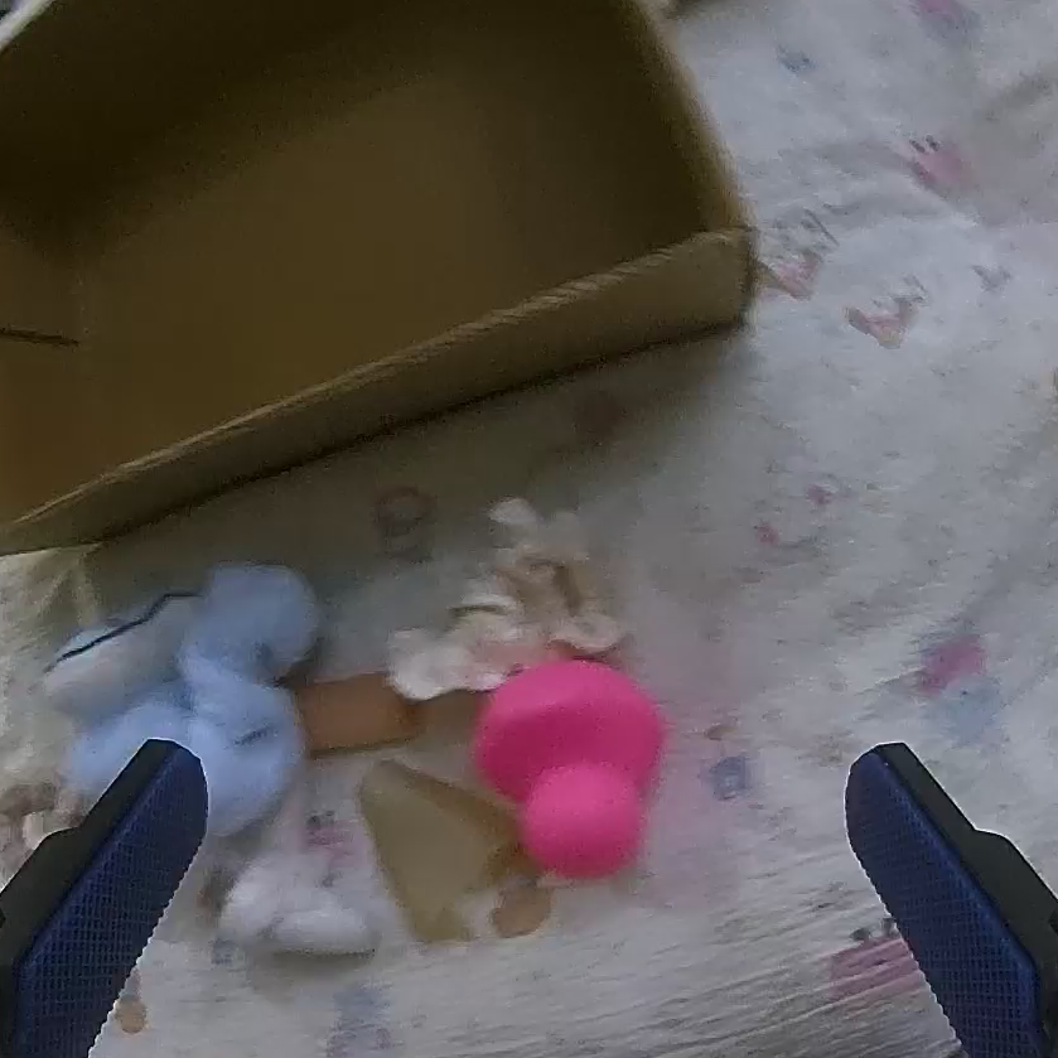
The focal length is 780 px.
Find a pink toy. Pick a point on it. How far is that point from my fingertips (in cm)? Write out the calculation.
Where the fingertips would meet: pixel (536, 746), depth ≈ 12.9 cm
Pink toy: pixel (568, 740), depth ≈ 17.0 cm
Ahead = object depth − fingertip depth = 17.0 − 12.9 = 4.1 cm
Right of the fingertips ≈ 0.7 cm
Down from the fingertips ≈ 1.0 cm
Total distance = √(ahead² + right² + down²) = √(4.1² + 0.7² + 1.0²) = 4.3 cm
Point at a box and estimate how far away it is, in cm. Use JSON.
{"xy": [363, 149], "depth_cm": 26.6}
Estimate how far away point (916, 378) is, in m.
0.18
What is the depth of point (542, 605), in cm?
19.1
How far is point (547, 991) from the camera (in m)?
0.17
